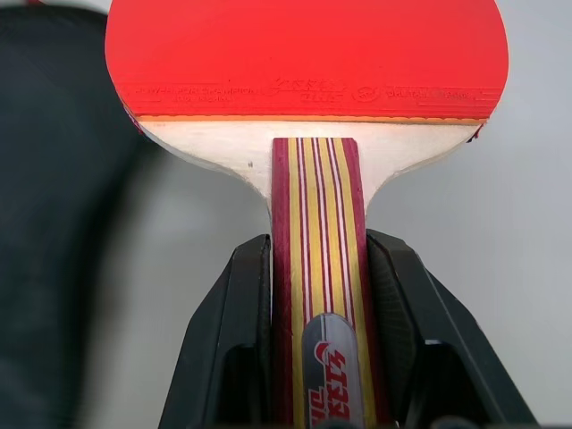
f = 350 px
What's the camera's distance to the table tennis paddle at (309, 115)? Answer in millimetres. Looks like 113 mm.
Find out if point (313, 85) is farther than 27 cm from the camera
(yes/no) no
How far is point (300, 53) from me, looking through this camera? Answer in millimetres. Depth: 119 mm.
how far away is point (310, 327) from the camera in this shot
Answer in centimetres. Close to 7.6 cm.
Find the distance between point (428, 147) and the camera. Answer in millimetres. 113 mm, roughly.
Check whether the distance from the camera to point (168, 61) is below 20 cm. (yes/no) yes
